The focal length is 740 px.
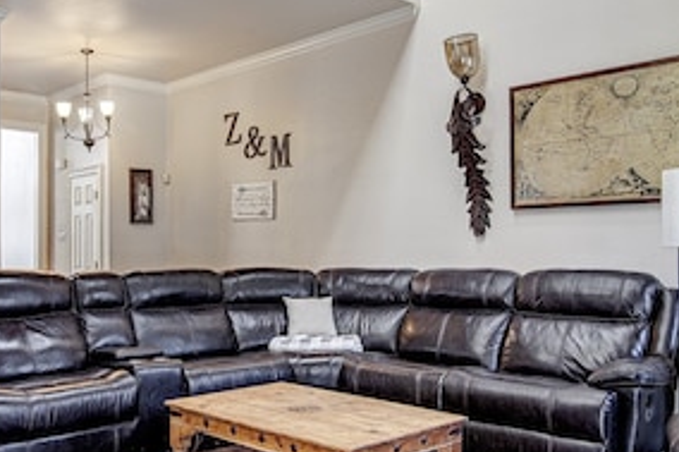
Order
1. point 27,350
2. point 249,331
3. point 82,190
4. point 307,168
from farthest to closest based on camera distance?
point 82,190 > point 307,168 > point 249,331 > point 27,350

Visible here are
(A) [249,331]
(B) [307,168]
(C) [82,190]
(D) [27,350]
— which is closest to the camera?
(D) [27,350]

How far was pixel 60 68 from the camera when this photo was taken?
696 cm

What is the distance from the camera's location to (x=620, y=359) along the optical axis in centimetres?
392

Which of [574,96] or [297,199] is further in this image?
[297,199]

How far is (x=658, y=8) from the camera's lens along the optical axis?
4493mm

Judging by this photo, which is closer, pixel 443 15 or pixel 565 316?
pixel 565 316

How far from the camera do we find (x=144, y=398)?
12.5 ft

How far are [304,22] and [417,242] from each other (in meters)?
1.96

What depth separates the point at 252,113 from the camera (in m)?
6.88

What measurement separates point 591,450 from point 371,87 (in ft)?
11.1

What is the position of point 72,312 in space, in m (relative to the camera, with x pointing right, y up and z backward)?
(-1.69, -0.54, -4.50)

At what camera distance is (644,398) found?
357cm

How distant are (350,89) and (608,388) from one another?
11.0ft

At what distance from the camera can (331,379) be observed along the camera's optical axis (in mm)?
4579

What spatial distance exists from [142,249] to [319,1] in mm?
3305

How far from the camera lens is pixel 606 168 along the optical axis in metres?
4.64

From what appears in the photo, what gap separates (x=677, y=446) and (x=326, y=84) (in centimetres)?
432

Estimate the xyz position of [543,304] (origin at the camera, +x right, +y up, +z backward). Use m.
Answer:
(1.19, -0.47, -4.46)

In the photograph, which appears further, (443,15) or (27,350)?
(443,15)

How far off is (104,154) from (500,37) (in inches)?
162

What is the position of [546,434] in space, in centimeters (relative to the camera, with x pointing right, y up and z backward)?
(100, -102, -366)

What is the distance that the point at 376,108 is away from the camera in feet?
19.4
